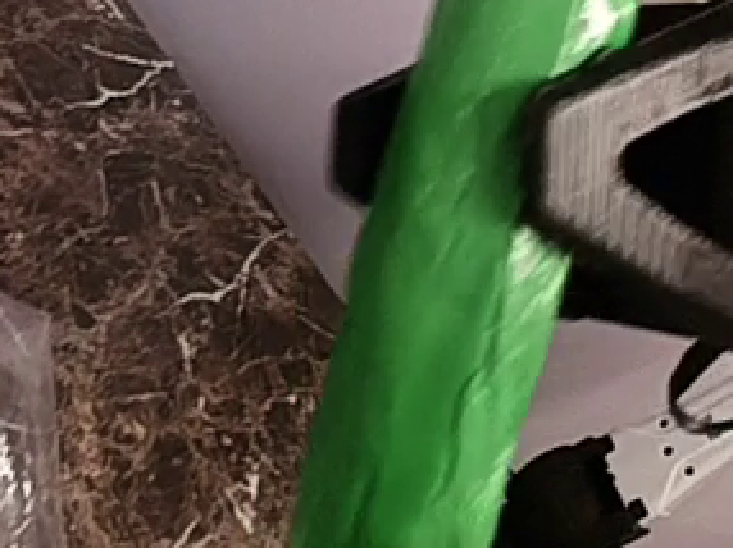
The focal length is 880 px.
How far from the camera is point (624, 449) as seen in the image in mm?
519

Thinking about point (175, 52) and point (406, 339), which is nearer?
point (406, 339)

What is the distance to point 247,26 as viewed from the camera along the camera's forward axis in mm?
780

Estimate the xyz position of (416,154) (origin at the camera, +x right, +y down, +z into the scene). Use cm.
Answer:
(0.6, -1.5, 10.8)

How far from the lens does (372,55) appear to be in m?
0.754

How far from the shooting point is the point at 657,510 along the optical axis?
0.506 meters

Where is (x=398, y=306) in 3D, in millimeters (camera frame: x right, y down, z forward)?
(4, 4, 106)

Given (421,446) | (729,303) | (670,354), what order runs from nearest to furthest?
(421,446)
(729,303)
(670,354)

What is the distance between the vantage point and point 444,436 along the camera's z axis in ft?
0.343

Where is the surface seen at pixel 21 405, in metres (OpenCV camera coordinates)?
(-0.159, 0.063, 0.385)

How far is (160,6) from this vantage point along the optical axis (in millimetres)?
799

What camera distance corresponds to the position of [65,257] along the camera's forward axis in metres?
0.473

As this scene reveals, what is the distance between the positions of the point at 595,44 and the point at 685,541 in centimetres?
76.4

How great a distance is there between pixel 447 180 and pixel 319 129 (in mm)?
690

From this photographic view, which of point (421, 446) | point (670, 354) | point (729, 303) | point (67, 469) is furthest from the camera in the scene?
point (670, 354)

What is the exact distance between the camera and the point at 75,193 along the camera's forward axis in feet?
1.685

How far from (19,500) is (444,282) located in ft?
1.017

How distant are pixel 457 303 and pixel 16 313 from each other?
36.1 cm

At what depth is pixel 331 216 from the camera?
78.5 cm

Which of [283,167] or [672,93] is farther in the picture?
[283,167]

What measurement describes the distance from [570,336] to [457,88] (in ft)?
2.304

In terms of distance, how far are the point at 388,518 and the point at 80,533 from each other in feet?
1.020
